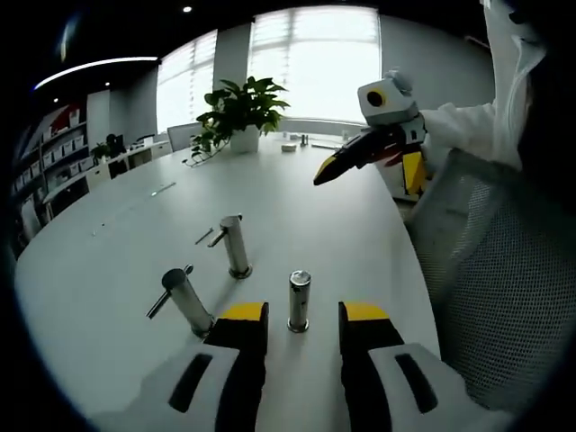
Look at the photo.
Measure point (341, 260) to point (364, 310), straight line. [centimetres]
12.3cm
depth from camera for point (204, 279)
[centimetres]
18.2cm
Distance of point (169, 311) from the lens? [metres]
0.138m
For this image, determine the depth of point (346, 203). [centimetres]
35.9cm
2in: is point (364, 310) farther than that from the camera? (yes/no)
Yes
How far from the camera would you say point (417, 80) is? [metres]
1.538m
